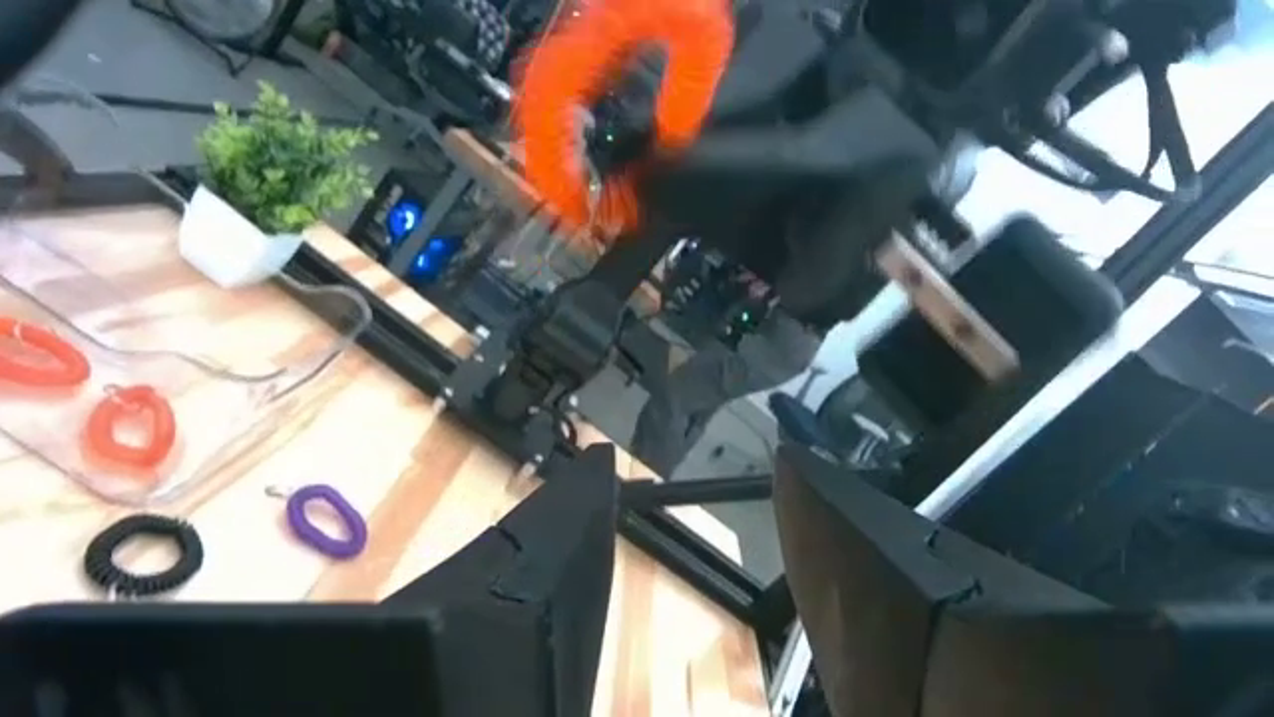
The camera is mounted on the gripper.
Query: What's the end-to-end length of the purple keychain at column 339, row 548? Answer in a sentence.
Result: The estimate for the length of the purple keychain at column 339, row 548 is 59 mm.
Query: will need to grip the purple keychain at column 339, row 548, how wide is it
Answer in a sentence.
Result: Width-wise, the purple keychain at column 339, row 548 comes in at 40 mm.
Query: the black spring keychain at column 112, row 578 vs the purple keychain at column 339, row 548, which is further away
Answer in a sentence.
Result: Depth comparison of the black spring keychain at column 112, row 578 and the purple keychain at column 339, row 548: the farther is the purple keychain.
